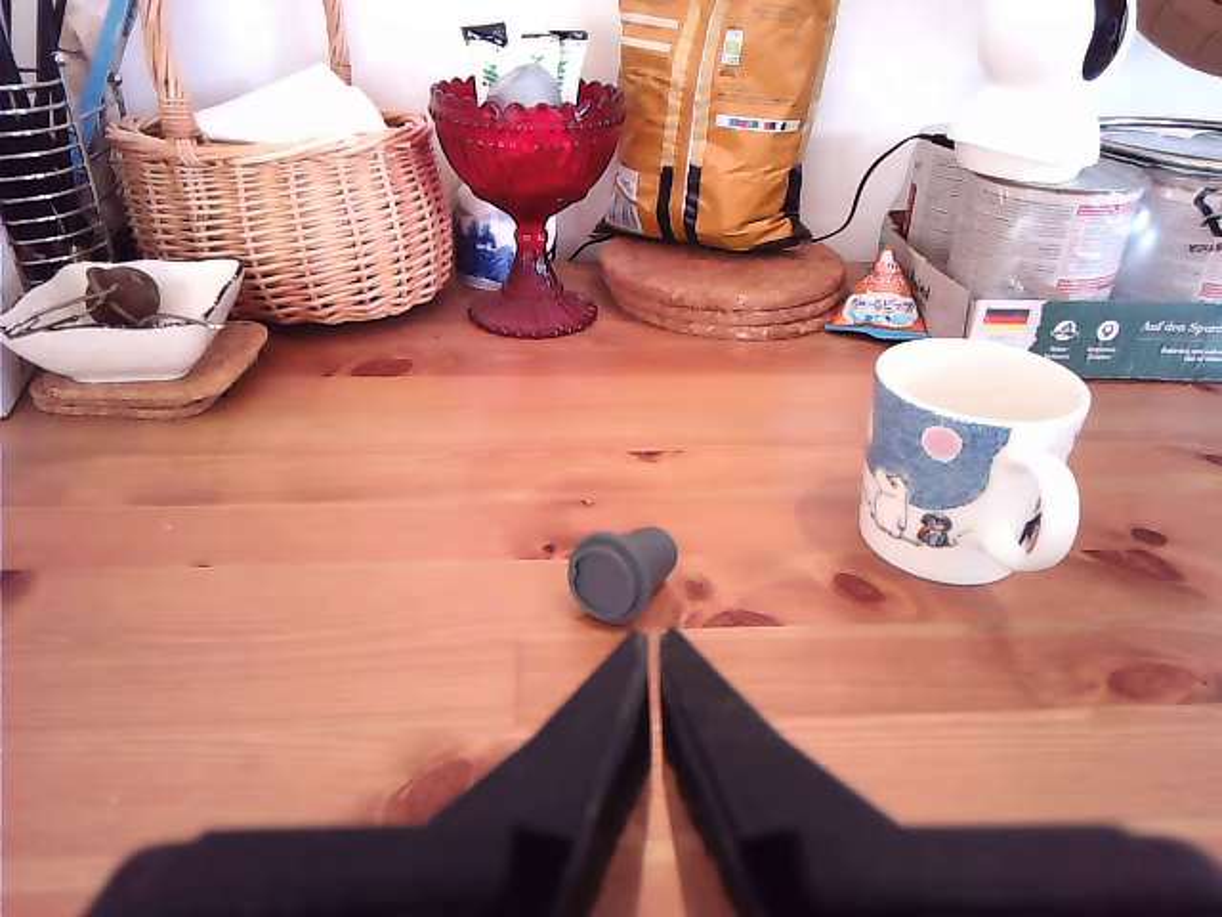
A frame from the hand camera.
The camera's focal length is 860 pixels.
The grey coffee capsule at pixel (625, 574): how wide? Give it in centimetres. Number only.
4.2

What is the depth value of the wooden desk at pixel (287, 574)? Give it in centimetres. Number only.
37.9

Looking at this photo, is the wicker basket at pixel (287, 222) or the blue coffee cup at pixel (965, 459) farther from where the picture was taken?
wicker basket

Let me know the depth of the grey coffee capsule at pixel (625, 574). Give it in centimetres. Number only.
33.5

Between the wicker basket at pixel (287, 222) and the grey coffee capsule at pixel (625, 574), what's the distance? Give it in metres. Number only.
0.363

